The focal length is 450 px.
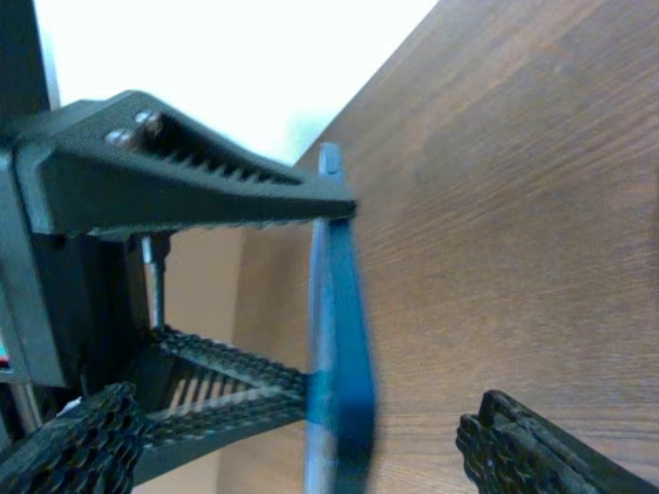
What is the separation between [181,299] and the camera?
0.904 metres

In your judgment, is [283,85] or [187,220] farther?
[283,85]

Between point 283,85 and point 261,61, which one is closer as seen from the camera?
point 261,61

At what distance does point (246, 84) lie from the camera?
1.913 feet

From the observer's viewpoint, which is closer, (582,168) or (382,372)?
(582,168)

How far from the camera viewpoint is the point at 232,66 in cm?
55.4

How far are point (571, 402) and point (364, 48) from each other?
1.390 feet

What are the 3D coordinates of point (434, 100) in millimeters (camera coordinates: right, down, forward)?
(99, -139, 427)

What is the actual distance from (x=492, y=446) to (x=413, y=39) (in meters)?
0.477

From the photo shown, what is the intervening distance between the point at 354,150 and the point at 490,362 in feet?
1.099

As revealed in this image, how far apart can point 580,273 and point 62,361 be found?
0.258 m

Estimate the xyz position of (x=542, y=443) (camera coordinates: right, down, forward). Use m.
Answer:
(0.033, 0.030, 0.070)

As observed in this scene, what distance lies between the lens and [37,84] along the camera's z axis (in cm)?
61.7

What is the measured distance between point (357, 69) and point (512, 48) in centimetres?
23.7

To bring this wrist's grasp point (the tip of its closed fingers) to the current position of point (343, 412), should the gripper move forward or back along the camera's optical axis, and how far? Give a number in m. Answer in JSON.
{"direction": "back", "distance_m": 0.024}

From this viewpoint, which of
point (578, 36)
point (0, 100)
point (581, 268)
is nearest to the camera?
point (581, 268)

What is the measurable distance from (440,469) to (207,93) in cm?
52.8

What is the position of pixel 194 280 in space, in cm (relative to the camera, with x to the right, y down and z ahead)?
(-28.6, 7.1, 92.9)

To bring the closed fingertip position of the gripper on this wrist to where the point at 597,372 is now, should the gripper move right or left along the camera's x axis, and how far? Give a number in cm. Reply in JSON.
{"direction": "right", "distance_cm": 14.6}

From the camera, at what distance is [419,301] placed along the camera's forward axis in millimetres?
386

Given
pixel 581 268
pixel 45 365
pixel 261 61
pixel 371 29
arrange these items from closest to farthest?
pixel 45 365
pixel 581 268
pixel 371 29
pixel 261 61

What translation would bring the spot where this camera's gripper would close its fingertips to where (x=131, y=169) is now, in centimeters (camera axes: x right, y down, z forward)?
(-4.1, -5.2, 0.4)

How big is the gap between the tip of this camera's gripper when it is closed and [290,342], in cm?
54.4

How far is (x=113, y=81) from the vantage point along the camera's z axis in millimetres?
592

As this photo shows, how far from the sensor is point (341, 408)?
0.071 m

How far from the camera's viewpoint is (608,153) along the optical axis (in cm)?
25.9

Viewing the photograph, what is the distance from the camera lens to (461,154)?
374mm
